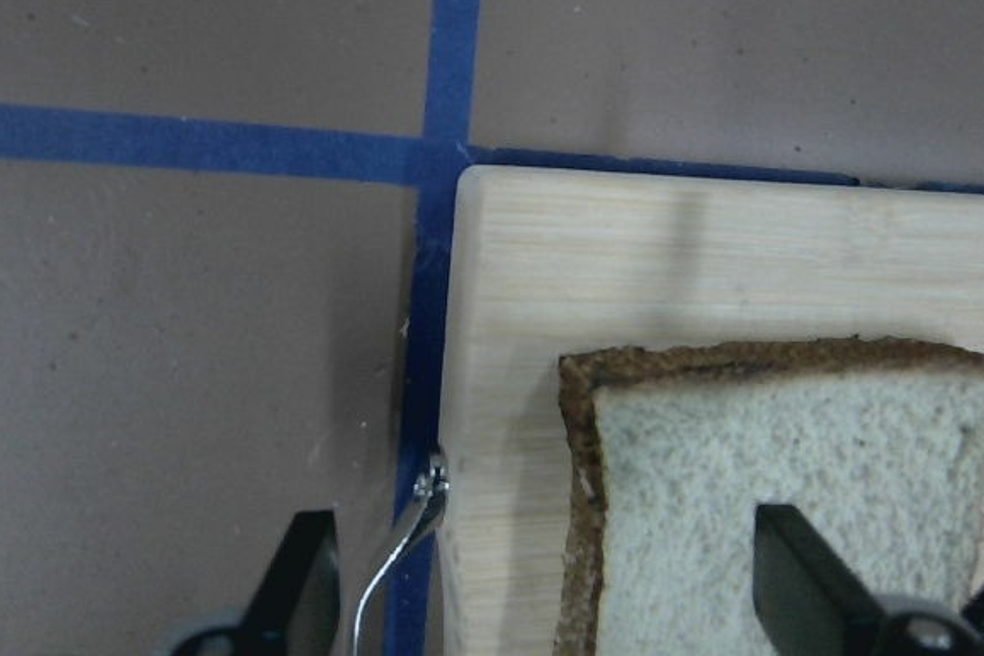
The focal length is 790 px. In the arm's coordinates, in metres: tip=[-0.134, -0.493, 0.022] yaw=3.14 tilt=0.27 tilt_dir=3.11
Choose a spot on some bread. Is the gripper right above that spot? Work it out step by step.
Bread: at (865, 434)
Going straight down, the gripper lands at: (527, 514)
Gap right in the picture ≈ 0.075 m
Gap up in the picture ≈ 0.013 m
Picture right, in the arm's axes = (cos(yaw), sin(yaw)) = (cos(3.14), sin(3.14)) = (-1.000, 0.002)
Picture up, in the arm's axes = (-sin(yaw), cos(yaw)) = (-0.002, -1.000)
Move = gap right · picture right + gap up · picture up = 0.075 · (-1.000, 0.002) + 0.013 · (-0.002, -1.000) = (-0.075, -0.013) m
New position = tip + move = (-0.134, -0.493) + (-0.075, -0.013) = (-0.209, -0.506) m
Distance to move = √((-0.075)² + (-0.013)²) = 0.076 m
Lined up (within 0.02 m)? 0.076 ≥ 0.02, so no
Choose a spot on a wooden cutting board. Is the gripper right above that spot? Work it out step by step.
Wooden cutting board: at (571, 260)
Going straight down, the gripper lands at: (527, 514)
Gap right in the picture ≈ 0.010 m
Gap up in the picture ≈ 0.055 m
Picture right, in the arm's axes = (cos(yaw), sin(yaw)) = (cos(3.14), sin(3.14)) = (-1.000, 0.002)
Picture up, in the arm's axes = (-sin(yaw), cos(yaw)) = (-0.002, -1.000)
Move = gap right · picture right + gap up · picture up = 0.010 · (-1.000, 0.002) + 0.055 · (-0.002, -1.000) = (-0.010, -0.055) m
New position = tip + move = (-0.134, -0.493) + (-0.010, -0.055) = (-0.144, -0.548) m
Distance to move = √((-0.010)² + (-0.055)²) = 0.056 m
Lined up (within 0.02 m)? 0.056 ≥ 0.02, so no
